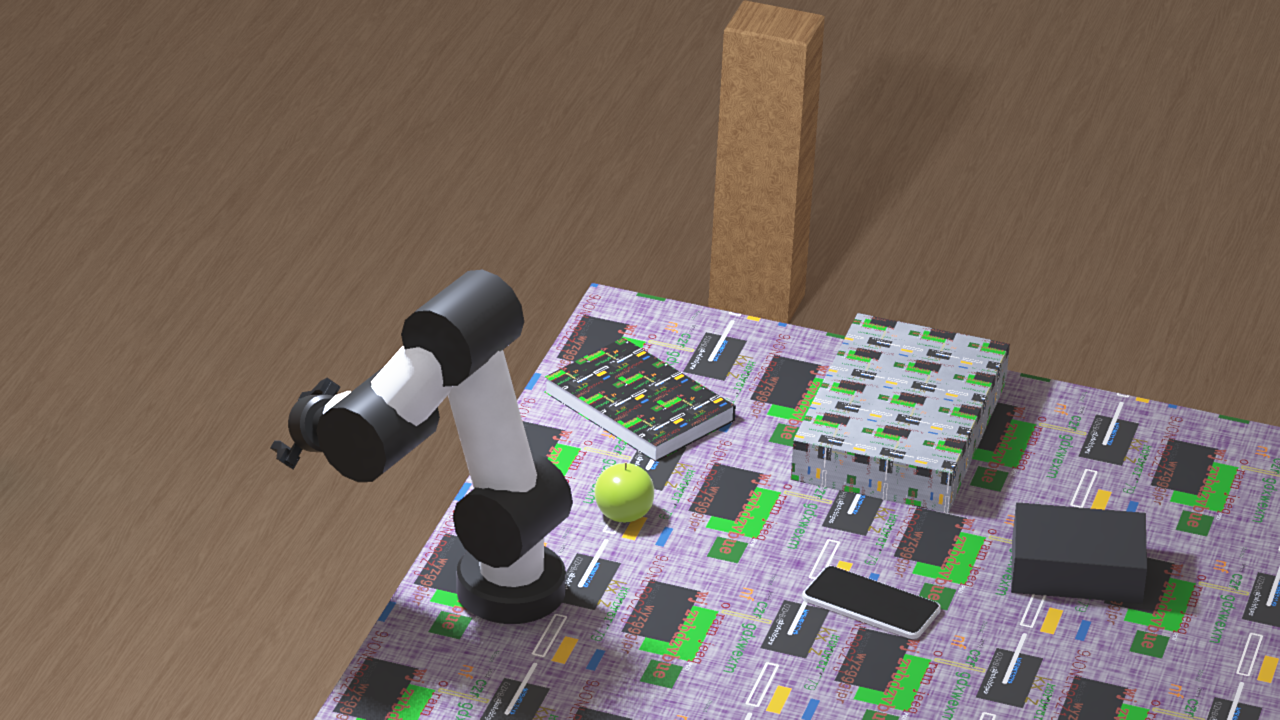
Based on this photo, what's the distance between the book located at 639,399 and the phone located at 871,602? Tell me briefly.
Best guess: 0.44 m.
Estimate depth: the book located at 639,399. Tell me briefly.
Estimated at 4.90 m.
Of the phone located at 871,602 and the spot at 227,646, which sits deeper in the scene? Tell me briefly.
The spot at 227,646 lies farther out.
Depth-wise, which is further back, the spot at 314,701 or the spot at 494,300? Tell me briefly.
The spot at 314,701 is deeper.
What's the depth to the box located at 900,413? Tell me briefly.
Roughly 4.84 m.
